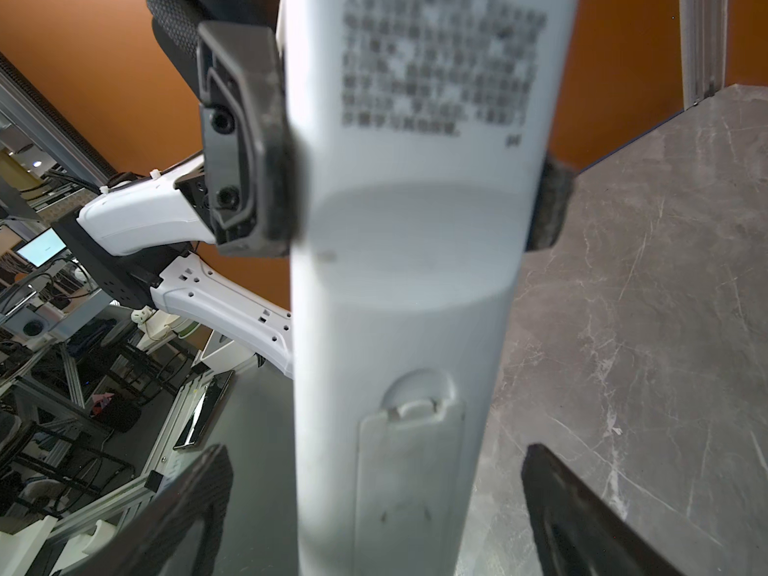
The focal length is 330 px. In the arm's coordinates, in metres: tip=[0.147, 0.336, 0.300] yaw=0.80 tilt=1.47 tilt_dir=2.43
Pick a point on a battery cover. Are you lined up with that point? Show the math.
Battery cover: pixel (408, 477)
Spot straight below the gripper: (377, 461)
Offset right in the image ≈ 0.015 m
Offset up in the image ≈ -0.012 m
Image right, in the arm's axes = (cos(yaw), sin(yaw)) = (cos(0.80), sin(0.80)) = (0.697, 0.717)
Image up, in the arm's axes = (-sin(yaw), cos(yaw)) = (-0.717, 0.697)
Move = offset right × image right + offset up × image up = 0.015 × (0.697, 0.717) + (-0.012) × (-0.717, 0.697) = (0.019, 0.002) m
Goal = tip + move = (0.147, 0.336) + (0.019, 0.002) = (0.166, 0.338) m
Distance to move = √(0.019² + 0.002²) = 0.019 m
Lined up (within 0.02 m)? 0.019 < 0.02, so yes
